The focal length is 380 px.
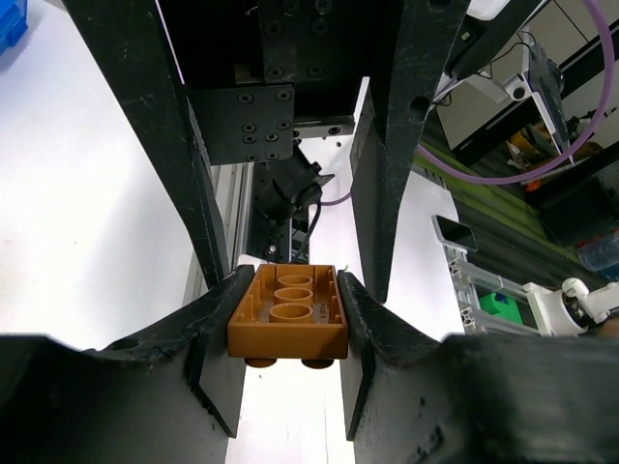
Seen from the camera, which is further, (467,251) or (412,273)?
(467,251)

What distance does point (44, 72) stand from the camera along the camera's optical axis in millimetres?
528

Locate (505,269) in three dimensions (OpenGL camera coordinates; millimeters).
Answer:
(1575, -272, -3036)

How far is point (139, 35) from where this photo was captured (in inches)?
3.95

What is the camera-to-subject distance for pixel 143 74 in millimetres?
108

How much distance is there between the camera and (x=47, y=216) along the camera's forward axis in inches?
17.21

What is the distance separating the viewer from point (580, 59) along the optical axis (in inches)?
109.23

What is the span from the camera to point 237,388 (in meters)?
0.116

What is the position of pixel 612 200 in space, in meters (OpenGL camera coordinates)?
(2.960, 0.341, -3.666)

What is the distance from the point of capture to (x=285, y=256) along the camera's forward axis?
0.598 meters

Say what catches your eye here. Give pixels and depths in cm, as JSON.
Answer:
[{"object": "brick", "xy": [288, 314], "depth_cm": 11.5}]

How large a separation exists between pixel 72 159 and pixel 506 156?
4.735 m

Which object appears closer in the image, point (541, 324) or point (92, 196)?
point (92, 196)

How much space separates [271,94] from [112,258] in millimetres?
390

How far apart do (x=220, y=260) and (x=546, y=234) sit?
15.101 feet

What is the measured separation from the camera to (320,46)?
0.430 ft

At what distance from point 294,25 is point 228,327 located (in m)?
0.096
